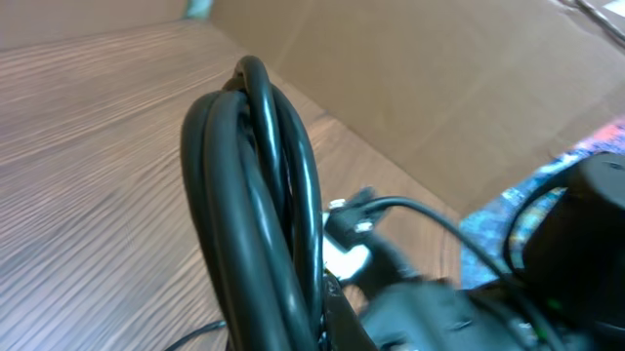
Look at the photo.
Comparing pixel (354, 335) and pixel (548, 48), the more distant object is pixel (548, 48).
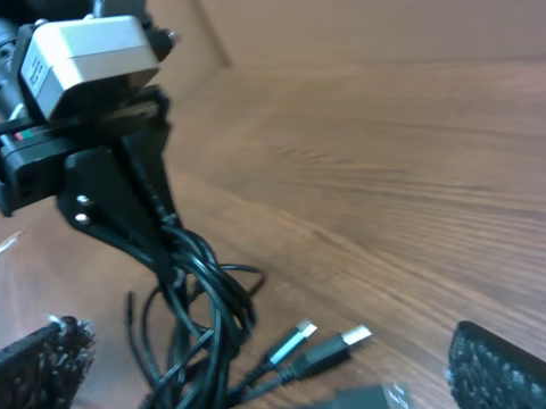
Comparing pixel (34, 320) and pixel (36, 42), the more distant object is pixel (34, 320).
